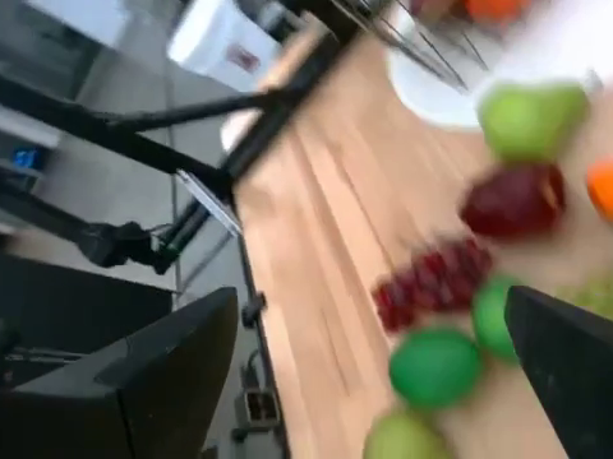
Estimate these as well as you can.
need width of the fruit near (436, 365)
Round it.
8 cm
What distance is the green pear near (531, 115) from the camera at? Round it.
33 cm
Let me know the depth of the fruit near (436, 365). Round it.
33 cm
